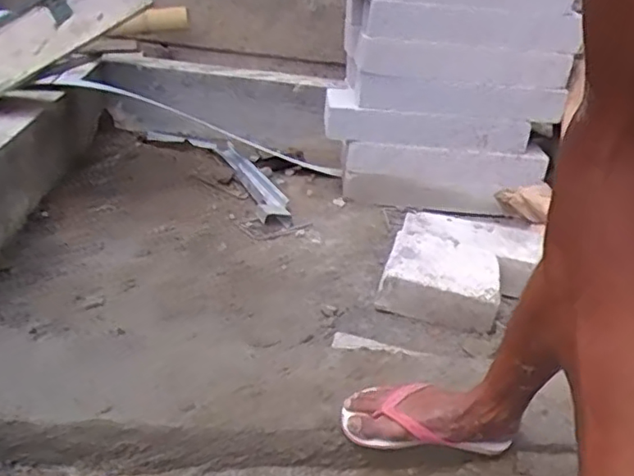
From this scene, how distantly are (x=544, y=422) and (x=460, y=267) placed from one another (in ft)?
1.414

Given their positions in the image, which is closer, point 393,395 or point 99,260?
point 393,395

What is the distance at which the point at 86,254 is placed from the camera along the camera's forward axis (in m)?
1.411

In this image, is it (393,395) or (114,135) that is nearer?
(393,395)

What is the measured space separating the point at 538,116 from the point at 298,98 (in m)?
0.795

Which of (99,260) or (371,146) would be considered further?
(371,146)

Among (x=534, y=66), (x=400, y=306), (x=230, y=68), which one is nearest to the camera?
(x=400, y=306)

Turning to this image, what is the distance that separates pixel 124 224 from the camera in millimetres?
1526

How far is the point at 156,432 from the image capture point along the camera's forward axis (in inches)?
33.41

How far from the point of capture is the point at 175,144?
193.0 cm

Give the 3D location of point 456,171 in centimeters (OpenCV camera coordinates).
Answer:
(40.1, -19.0, 180.6)

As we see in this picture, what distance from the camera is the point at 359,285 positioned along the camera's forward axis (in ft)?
4.720

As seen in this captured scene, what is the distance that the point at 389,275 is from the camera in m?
1.291

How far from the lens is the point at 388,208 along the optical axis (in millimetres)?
1834

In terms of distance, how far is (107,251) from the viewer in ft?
4.683

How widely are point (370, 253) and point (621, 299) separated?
4.174ft

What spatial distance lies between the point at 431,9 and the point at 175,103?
876 millimetres

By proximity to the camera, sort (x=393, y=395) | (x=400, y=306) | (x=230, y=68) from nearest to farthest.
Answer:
(x=393, y=395)
(x=400, y=306)
(x=230, y=68)

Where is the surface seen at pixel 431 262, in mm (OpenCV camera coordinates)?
(242, 51, 1333)

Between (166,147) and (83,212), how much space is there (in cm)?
41.2

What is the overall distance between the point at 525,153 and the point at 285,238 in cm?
74.9

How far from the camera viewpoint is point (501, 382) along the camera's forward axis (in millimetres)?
782

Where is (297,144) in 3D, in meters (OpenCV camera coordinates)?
(-0.067, -0.317, 2.135)
